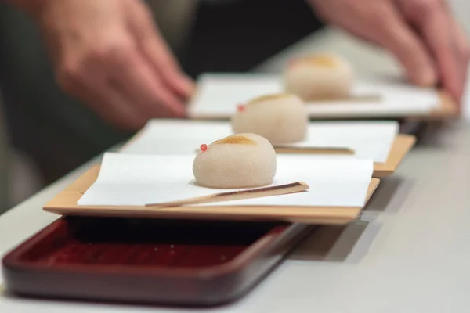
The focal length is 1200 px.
The white mochi sweet at (236, 163) — real length in millimetres?
Probably 50 millimetres.
In the real world, how long is the white paper sheet at (178, 179) in millimetres?
That's around 174 millimetres.
Give an estimate of the overall length of the bamboo tray at (203, 212). Use millimetres.
Maybe 173 millimetres.
